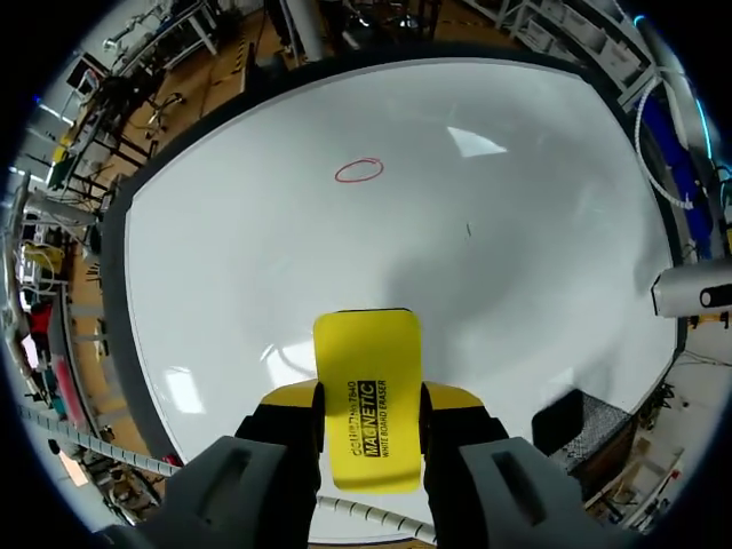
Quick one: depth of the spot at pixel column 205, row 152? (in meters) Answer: 0.223 m
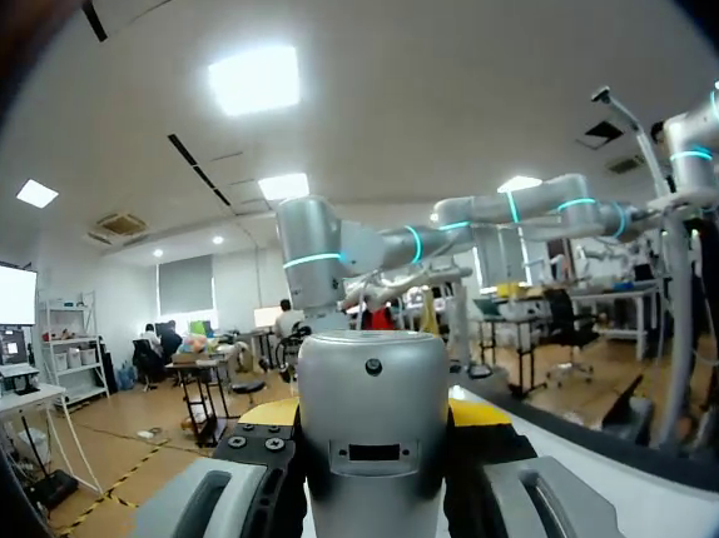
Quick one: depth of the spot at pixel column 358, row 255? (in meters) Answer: 0.484 m
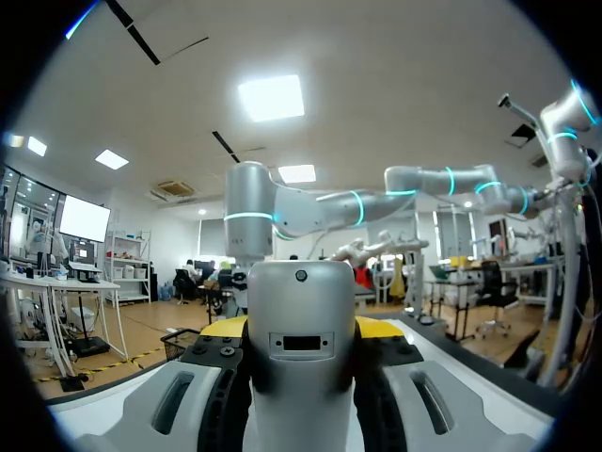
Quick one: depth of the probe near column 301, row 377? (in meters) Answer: 0.067 m
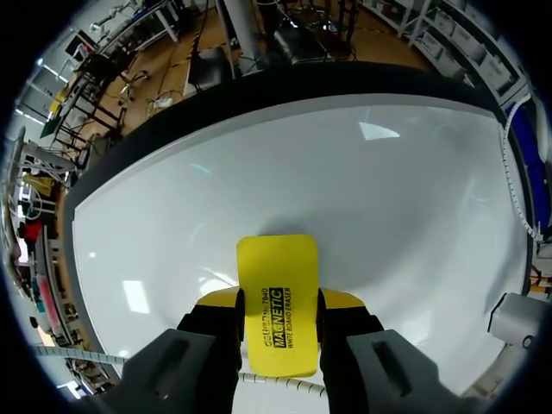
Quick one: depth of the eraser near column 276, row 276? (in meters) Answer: 0.096 m
